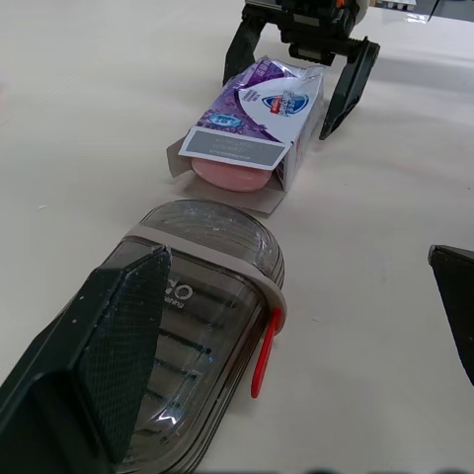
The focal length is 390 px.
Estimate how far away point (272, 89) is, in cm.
26.5
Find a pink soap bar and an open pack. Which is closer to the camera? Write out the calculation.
Pink soap bar: pixel (233, 174), depth ≈ 22.7 cm
Open pack: pixel (268, 104), depth ≈ 25.5 cm
Comparison: 22.7 < 25.5
Closer to the camera: pink soap bar
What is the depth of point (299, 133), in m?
0.239
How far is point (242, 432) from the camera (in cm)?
15.0
